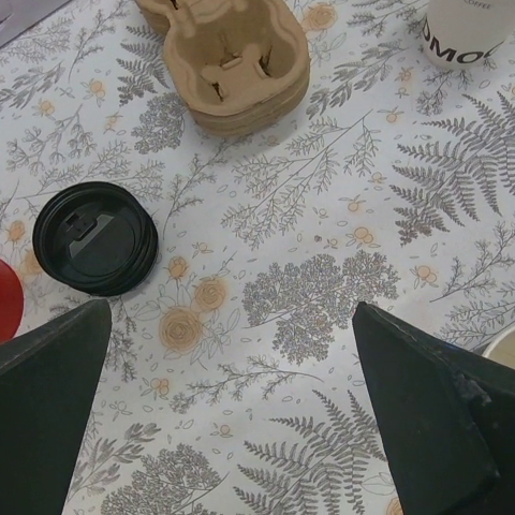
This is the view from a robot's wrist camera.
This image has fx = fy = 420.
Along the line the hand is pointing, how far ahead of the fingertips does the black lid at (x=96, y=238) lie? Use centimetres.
15.8 cm
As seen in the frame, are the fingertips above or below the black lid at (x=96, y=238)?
below
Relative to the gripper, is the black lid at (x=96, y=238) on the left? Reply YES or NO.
YES
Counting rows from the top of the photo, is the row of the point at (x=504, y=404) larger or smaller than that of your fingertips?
larger
